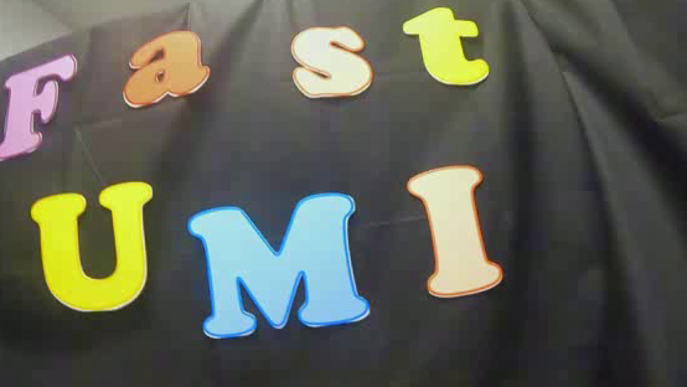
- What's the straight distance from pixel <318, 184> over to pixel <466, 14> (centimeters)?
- 75.9 centimeters
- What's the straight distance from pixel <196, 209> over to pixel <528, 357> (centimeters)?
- 81.6 centimeters
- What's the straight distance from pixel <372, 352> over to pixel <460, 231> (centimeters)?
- 34.6 centimeters
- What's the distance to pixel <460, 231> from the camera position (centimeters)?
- 83.2 centimeters
